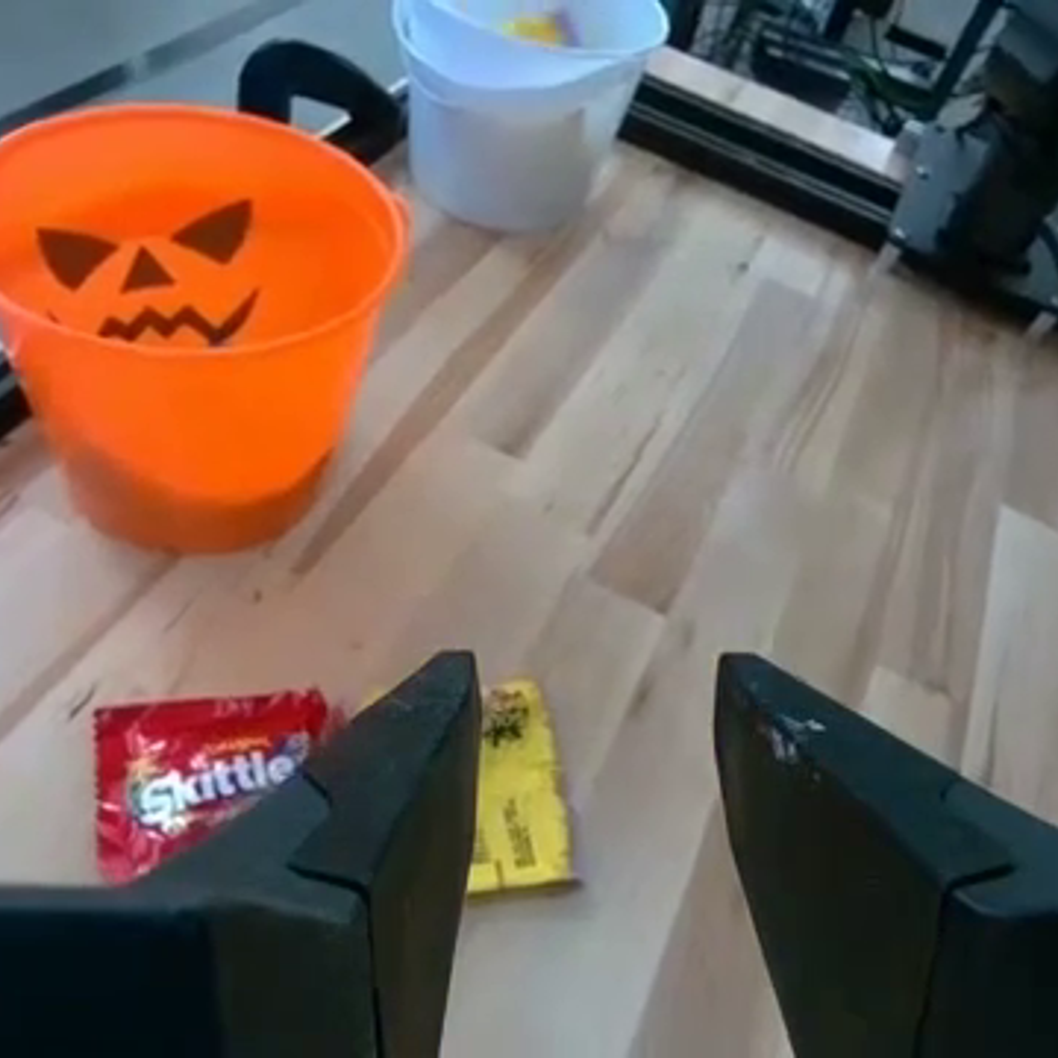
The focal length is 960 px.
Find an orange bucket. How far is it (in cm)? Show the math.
Position in the image: (171, 239)
Edges: (76, 500), (218, 110)
Size in pixels = sqrt((218 - 76)^2 + (500 - 110)^2) = 415 px
Real size ≈ 15.9 cm
Distance = focal length * real size / size in pixels = 960 * 15.9 / 415 = 36.8 cm
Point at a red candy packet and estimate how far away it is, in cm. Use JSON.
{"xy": [198, 753], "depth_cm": 31.2}
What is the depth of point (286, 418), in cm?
32.5
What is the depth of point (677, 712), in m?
0.372
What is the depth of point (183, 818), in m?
0.297
